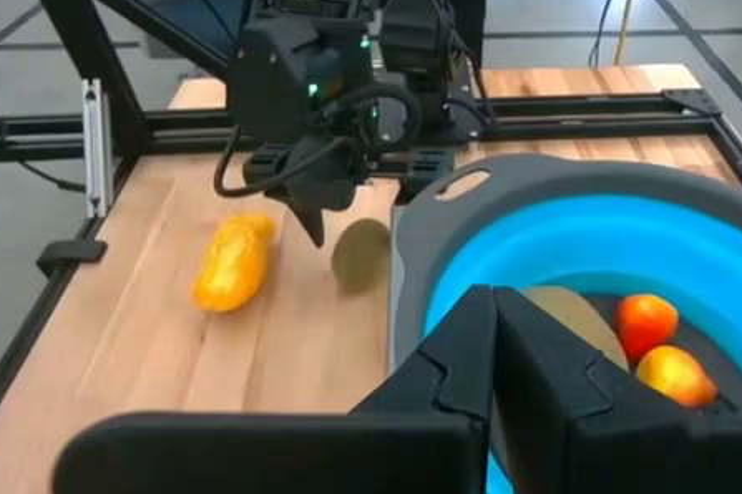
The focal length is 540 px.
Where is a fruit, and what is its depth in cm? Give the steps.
Location: (669, 368)
Opposite edges: (646, 357), (714, 396)
Apparent span = √((714 - 646)² + (396 - 357)²) = 78 px
Physical span ≈ 3.6 cm
Depth = focal length × physical span / apparent span = 540 × 3.6 / 78 = 24.9 cm
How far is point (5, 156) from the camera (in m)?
0.65
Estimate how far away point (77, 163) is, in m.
0.64
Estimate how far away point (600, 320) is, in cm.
25.4
